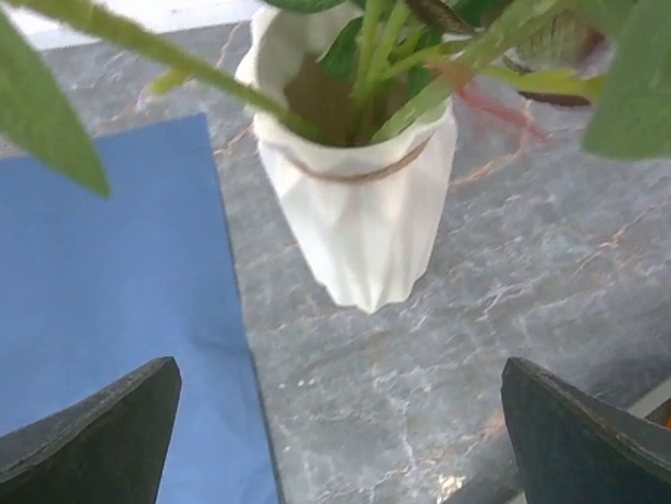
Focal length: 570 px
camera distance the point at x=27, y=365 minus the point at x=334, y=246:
17 cm
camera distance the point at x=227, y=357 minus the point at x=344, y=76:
21 cm
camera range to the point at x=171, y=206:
43 cm
